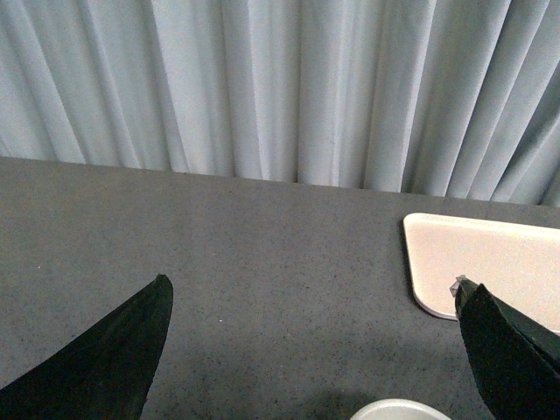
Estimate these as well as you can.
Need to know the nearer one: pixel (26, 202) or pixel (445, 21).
pixel (445, 21)
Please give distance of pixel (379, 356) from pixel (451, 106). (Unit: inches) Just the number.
16.9
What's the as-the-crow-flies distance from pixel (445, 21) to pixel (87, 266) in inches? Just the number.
25.1
